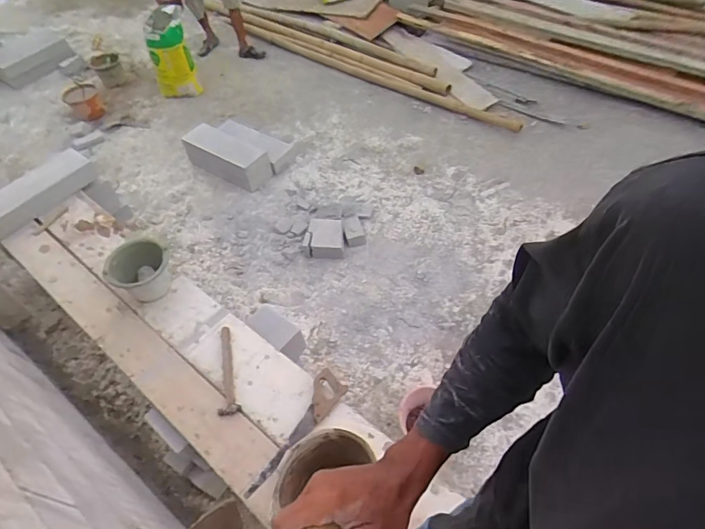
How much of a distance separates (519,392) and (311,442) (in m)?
0.918

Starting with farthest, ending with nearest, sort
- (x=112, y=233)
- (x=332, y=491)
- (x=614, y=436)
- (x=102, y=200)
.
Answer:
1. (x=102, y=200)
2. (x=112, y=233)
3. (x=332, y=491)
4. (x=614, y=436)

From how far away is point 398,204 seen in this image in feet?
8.626

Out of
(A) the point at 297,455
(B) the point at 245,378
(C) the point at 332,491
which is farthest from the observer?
(B) the point at 245,378

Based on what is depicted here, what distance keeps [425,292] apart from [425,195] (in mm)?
686

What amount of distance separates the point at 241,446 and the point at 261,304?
922 mm

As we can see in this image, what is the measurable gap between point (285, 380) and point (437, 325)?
0.881 metres

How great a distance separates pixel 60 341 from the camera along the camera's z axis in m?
2.152

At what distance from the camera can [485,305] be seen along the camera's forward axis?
2.163m

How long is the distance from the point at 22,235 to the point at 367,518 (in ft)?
7.143

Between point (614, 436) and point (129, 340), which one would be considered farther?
point (129, 340)

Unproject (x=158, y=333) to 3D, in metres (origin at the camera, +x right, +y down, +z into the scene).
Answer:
(-0.731, 0.258, 1.695)

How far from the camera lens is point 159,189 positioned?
8.896 ft

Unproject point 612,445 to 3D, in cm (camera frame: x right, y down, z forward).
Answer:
(13.8, 9.6, 23.9)

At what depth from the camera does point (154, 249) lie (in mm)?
1723

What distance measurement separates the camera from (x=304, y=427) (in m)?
1.461

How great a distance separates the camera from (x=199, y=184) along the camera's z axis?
2.735m

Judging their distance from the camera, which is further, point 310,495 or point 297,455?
point 297,455

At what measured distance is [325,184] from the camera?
2.721 meters

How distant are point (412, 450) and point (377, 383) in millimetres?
1552

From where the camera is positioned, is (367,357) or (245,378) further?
(367,357)

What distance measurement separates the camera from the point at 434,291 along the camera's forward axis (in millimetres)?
2265

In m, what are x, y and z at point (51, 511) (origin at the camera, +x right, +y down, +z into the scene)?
(-0.574, 0.470, 0.860)
